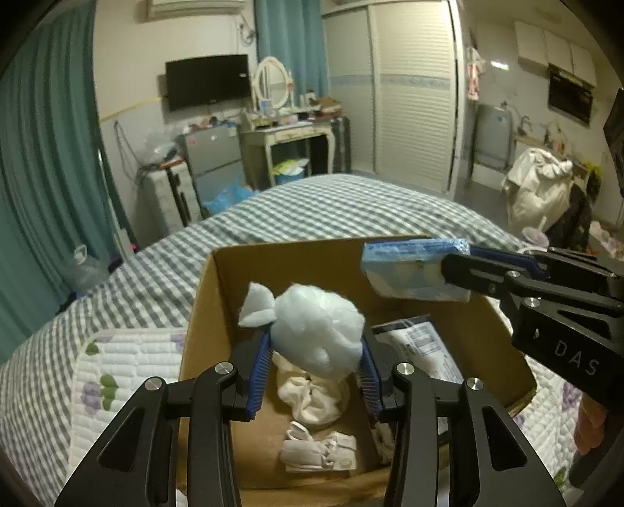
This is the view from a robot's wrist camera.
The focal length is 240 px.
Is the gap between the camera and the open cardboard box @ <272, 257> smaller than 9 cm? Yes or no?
no
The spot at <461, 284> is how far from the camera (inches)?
approximately 4.5 in
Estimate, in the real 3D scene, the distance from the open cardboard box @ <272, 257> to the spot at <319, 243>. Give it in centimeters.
approximately 4.1 cm
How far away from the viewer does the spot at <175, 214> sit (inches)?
approximately 53.8 in
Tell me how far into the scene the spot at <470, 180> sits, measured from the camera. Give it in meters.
approximately 2.496 m
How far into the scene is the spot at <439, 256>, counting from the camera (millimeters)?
approximately 130 mm
